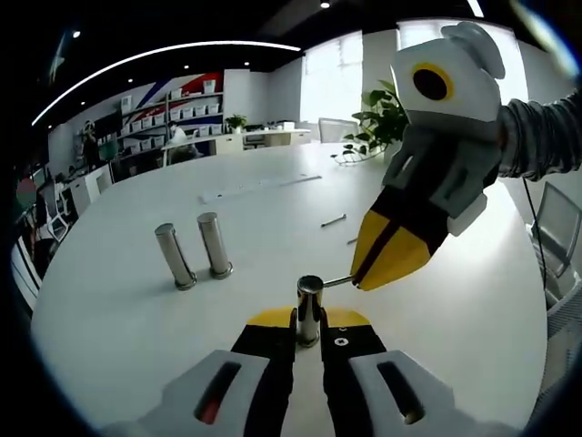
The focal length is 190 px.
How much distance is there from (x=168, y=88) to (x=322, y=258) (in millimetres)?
5791

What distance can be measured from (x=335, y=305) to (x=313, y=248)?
8.5 centimetres

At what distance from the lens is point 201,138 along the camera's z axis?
269.5 cm

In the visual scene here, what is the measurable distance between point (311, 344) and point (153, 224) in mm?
316

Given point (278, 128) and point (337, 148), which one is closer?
point (337, 148)

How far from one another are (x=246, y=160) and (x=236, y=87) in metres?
5.018

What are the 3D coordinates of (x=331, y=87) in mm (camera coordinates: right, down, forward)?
(524, -2542, 2947)

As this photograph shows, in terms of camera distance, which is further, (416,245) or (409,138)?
(409,138)

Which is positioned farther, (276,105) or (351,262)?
(276,105)

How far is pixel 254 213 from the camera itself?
302 mm

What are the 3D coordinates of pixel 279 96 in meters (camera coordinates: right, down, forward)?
(-0.632, -3.328, 4.270)

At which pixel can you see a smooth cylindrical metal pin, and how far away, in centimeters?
[310,305], 10.0 centimeters

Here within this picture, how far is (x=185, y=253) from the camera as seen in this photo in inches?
8.05

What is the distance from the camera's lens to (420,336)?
118mm

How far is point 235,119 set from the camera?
2.694 meters

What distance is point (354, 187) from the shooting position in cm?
42.9

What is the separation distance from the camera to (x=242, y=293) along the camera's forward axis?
0.532ft

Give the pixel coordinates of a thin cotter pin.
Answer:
(338,281)

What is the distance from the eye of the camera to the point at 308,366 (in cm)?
10.6
